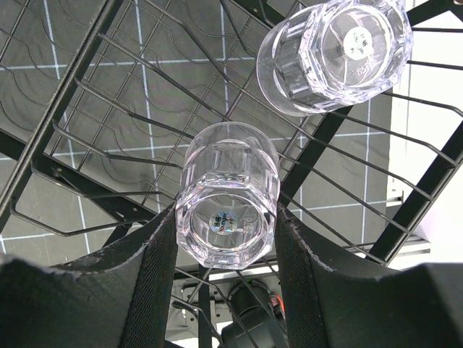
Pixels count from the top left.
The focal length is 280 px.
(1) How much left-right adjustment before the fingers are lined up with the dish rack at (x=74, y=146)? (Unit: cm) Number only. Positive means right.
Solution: -20.4
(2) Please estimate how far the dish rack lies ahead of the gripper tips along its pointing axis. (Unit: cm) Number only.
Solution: 18.0
